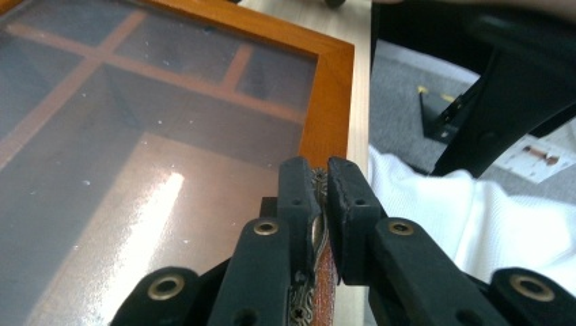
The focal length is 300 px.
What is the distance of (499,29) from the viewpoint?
0.874 feet

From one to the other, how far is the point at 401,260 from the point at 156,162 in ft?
0.475

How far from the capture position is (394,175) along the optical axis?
0.281 meters

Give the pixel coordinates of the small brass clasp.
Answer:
(317, 204)

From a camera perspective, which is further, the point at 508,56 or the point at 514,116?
the point at 514,116

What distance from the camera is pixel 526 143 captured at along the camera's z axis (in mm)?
1246

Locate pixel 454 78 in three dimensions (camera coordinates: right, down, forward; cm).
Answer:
(103.2, -52.9, 182.0)

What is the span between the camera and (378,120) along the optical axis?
4.745 ft

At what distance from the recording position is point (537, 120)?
344mm

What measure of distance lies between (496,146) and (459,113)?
4.010ft

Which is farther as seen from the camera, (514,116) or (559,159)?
(559,159)

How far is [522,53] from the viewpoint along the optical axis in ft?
0.909

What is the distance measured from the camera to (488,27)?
0.268 meters

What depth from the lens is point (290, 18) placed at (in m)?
0.313

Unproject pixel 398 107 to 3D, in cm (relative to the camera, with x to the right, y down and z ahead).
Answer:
(57.8, -28.9, 153.9)

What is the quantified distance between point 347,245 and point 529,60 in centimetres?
32.0

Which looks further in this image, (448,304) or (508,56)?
(508,56)

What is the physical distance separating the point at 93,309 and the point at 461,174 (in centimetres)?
33.3
